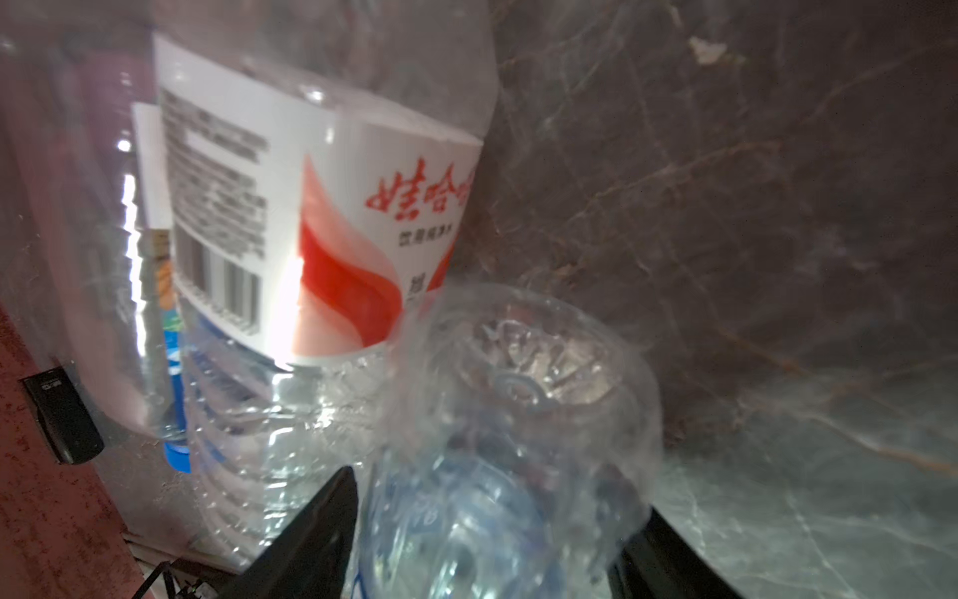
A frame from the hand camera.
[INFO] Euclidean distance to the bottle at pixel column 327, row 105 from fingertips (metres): 0.09
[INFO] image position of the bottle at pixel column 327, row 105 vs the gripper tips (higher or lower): higher
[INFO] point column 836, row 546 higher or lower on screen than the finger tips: lower
